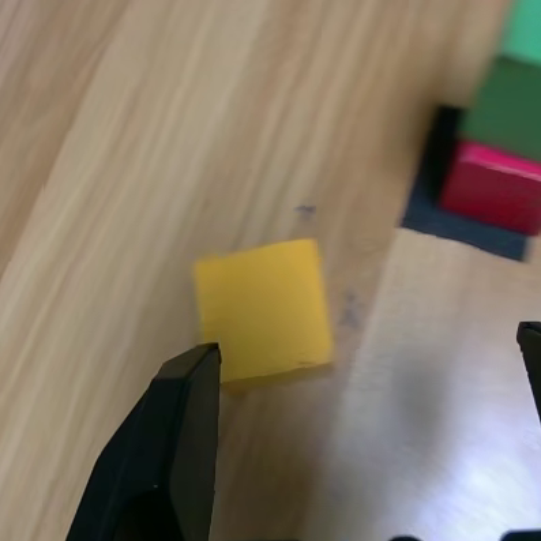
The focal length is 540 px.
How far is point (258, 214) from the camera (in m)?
0.205
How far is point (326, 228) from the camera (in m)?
0.203
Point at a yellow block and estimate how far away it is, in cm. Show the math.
Location: (262, 308)
Opposite edges: (251, 248), (278, 376)
Span in pixels = √((278 - 251)² + (376 - 248)²) = 131 px
Actual span ≈ 3.9 cm
Depth = focal length · actual span / span in pixels = 540 · 3.9 / 131 = 16.1 cm
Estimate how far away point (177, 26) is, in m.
0.224
